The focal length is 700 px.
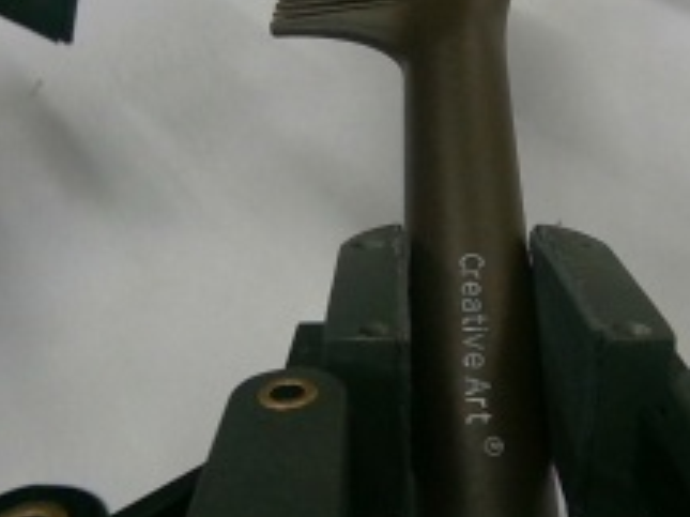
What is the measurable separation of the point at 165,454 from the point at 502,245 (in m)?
0.119

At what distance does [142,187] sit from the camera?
0.776ft

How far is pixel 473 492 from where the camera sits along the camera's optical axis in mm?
76

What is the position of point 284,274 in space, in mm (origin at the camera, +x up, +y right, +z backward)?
(-5, -16, -194)

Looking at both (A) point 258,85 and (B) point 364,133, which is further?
(A) point 258,85

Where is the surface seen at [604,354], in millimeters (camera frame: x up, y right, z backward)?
(-10, 27, -69)

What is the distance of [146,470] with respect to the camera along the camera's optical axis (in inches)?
6.93

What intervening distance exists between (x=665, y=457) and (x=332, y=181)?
151 mm

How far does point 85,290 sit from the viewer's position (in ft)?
0.722

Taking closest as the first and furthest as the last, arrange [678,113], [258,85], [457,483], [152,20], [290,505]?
[290,505], [457,483], [678,113], [258,85], [152,20]

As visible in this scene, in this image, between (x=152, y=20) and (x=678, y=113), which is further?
(x=152, y=20)

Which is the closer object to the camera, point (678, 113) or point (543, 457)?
point (543, 457)

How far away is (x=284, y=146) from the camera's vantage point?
0.731ft

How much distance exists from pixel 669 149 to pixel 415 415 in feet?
0.400

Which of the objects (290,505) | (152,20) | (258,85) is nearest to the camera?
(290,505)

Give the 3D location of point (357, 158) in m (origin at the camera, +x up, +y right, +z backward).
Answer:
(0.029, 0.004, -0.208)

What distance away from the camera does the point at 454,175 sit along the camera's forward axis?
3.82 inches

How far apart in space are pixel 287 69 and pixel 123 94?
2.63 inches

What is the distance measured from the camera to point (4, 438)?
7.83 inches

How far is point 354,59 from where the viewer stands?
23.3cm

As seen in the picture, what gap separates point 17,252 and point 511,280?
200 millimetres

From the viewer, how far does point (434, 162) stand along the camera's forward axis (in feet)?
0.328
